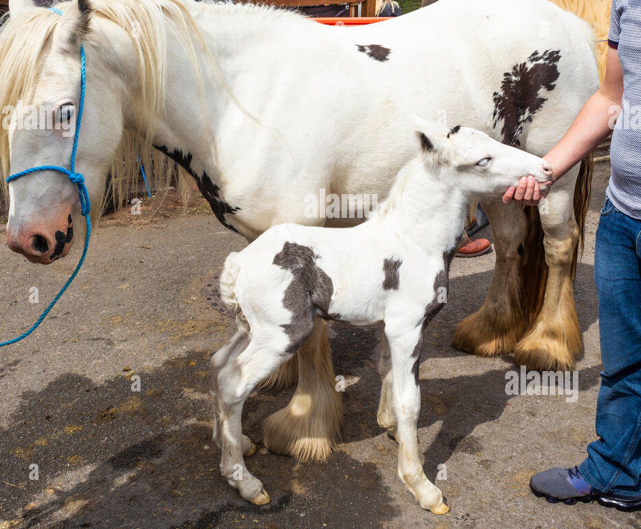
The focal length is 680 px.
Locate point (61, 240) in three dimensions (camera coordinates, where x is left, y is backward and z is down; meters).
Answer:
(0.96, -2.57, -0.09)

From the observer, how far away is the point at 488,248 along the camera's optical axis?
18.3ft

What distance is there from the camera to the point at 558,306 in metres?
3.95

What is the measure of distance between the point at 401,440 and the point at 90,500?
1.31 meters

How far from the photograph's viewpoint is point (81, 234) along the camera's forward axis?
2.72 m

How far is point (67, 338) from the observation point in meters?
4.24

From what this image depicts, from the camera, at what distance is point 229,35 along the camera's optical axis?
9.29ft

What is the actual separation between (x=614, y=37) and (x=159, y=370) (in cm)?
284

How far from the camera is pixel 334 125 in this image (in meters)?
2.88

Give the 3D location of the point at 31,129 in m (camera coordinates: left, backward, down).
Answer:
(1.00, -2.39, -0.47)

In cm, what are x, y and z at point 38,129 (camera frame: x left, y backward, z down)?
(98, -240, -47)

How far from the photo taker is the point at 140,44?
102 inches

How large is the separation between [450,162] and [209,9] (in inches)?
47.9

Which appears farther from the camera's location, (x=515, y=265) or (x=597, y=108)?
(x=515, y=265)

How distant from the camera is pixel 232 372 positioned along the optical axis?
109 inches

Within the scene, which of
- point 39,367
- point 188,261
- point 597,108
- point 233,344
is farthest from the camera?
point 188,261

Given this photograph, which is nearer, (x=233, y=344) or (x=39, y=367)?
(x=233, y=344)

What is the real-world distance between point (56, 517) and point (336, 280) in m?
1.48

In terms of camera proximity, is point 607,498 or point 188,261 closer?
point 607,498

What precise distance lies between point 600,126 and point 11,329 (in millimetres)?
3609

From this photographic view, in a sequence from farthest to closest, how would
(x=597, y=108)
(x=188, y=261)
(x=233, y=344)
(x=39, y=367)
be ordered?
(x=188, y=261), (x=39, y=367), (x=233, y=344), (x=597, y=108)

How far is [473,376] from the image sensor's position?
12.8 ft

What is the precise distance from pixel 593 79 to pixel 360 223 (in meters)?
1.62
